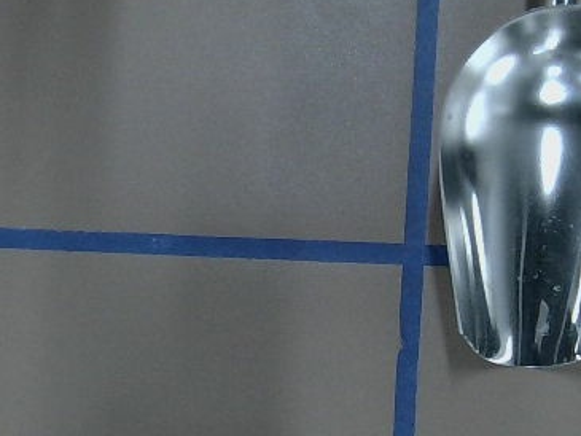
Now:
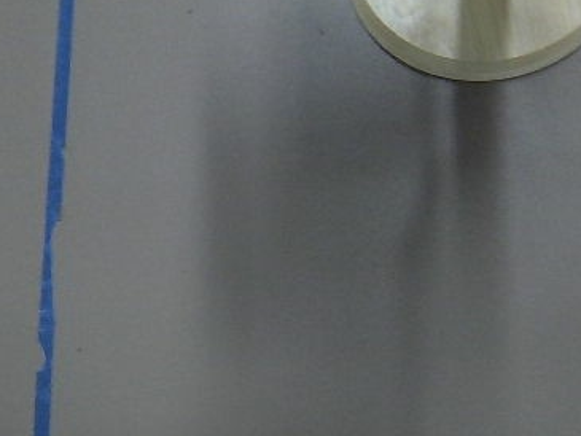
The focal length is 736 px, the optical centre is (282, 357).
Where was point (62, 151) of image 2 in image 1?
out of view
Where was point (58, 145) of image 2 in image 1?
out of view
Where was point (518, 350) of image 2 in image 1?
[122, 128]
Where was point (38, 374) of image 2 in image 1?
out of view
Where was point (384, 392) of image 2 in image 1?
out of view
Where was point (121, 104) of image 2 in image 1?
out of view
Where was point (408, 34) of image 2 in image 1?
out of view
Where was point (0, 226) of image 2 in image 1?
out of view
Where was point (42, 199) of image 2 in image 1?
out of view
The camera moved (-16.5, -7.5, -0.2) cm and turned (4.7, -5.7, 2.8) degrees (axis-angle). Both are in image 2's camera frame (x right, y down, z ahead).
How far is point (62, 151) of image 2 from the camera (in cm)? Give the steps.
Same point in image 1: out of view, so can't triangulate
Depth by eye ≈ 43.1 cm
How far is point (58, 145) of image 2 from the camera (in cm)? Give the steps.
Same point in image 1: out of view, so can't triangulate
Depth by eye ≈ 43.3 cm
